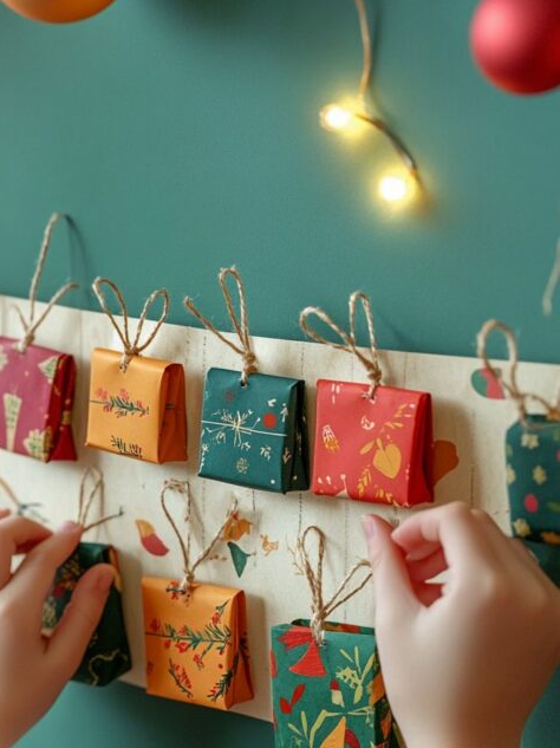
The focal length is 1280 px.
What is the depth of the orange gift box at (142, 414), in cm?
75.6
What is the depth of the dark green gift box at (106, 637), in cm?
81.8
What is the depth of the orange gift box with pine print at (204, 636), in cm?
76.5
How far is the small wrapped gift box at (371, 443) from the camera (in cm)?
65.8
